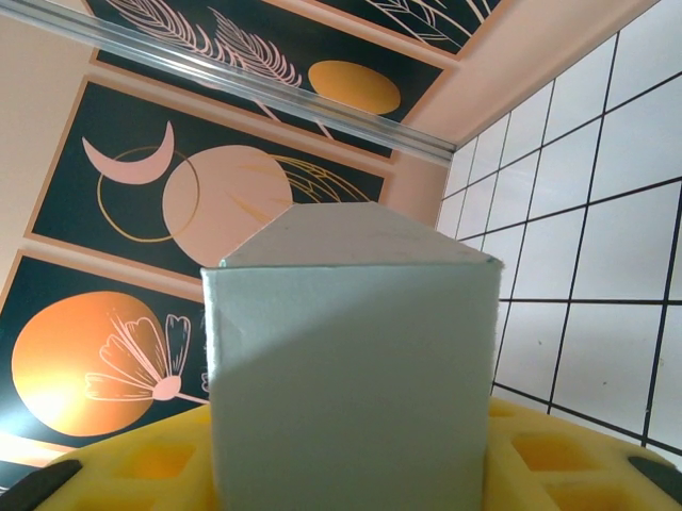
Question: Report the depth value at the spot at pixel (132,73). (Unit: cm)
Answer: Around 80.7 centimeters

Question: Tell me the distance from the viewpoint to the spot at pixel (367,105). (Unit: cm)
Answer: Around 83.4 centimeters

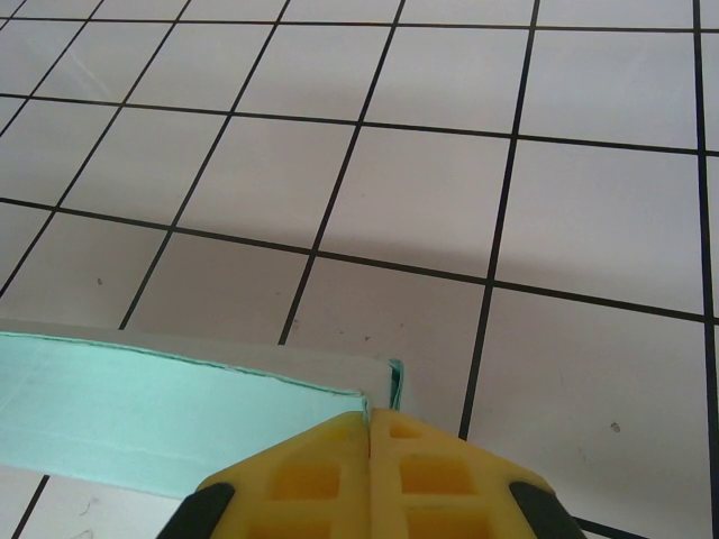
Question: Report the depth value at the spot at pixel (701,20). (Unit: cm)
Answer: Around 28.4 centimeters

Question: Tell me the distance from the viewpoint to the spot at pixel (615,54). (Unit: cm)
Answer: Around 28.5 centimeters

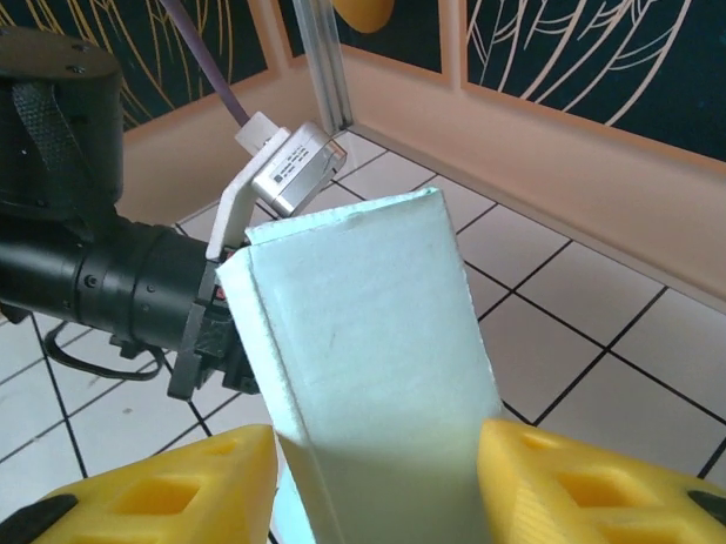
Question: Report the depth value at the spot at pixel (25,32). (Unit: cm)
Answer: Around 18.6 centimeters

Question: Tell me the distance from the viewpoint to the spot at pixel (29,347). (Unit: cm)
Answer: Around 51.4 centimeters

